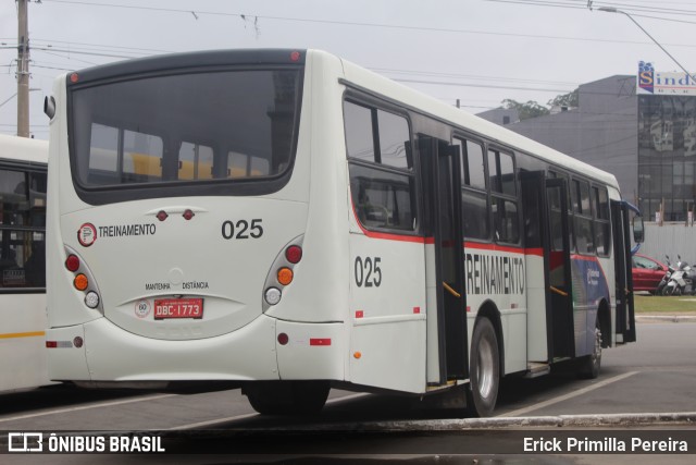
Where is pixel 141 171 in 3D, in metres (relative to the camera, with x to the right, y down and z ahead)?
(-1.70, -0.50, 8.94)

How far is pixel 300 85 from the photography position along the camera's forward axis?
849 centimetres

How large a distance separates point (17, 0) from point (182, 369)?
19523 mm

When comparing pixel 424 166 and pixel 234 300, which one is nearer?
pixel 234 300

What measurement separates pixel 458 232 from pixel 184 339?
3191 millimetres

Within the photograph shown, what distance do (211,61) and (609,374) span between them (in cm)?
1006

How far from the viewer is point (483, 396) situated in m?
11.2

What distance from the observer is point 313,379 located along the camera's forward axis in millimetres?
8078

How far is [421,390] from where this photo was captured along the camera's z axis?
9.62m

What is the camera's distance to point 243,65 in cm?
870

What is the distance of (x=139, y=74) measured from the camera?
357 inches

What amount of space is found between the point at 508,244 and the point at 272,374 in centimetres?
505

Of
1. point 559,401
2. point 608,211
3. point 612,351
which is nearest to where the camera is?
point 559,401

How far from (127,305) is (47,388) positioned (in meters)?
4.78

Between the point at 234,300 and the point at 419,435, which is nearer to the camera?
the point at 234,300

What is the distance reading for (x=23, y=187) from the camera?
12367mm

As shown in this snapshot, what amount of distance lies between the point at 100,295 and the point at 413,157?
309cm

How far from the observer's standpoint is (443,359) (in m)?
10.0

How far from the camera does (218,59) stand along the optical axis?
879cm

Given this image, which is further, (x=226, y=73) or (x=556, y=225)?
(x=556, y=225)

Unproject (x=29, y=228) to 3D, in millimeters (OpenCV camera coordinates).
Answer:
(-3606, -49, 12258)

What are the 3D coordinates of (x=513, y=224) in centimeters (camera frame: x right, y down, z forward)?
(196, -9, 1275)

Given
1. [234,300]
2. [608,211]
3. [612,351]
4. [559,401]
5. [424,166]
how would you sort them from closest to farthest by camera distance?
[234,300] < [424,166] < [559,401] < [608,211] < [612,351]
